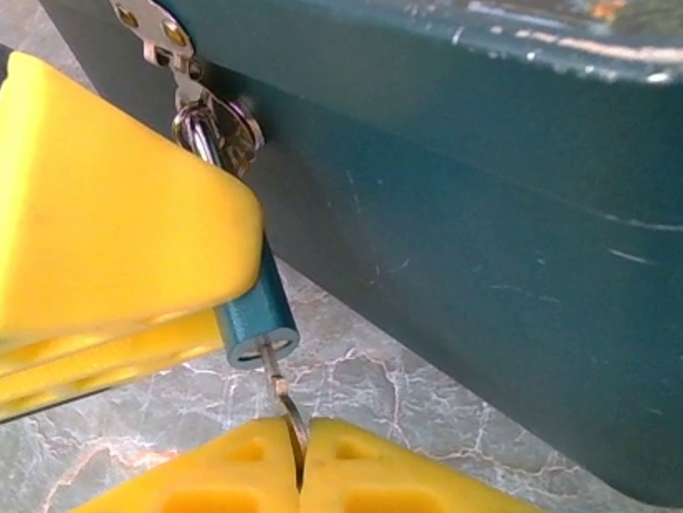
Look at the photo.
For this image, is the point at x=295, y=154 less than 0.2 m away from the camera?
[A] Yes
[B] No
[A] Yes
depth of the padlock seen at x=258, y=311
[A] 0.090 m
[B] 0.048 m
[A] 0.090 m
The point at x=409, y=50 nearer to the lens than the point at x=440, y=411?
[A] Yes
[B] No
[A] Yes
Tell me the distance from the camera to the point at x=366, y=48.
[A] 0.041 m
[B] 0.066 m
[B] 0.066 m
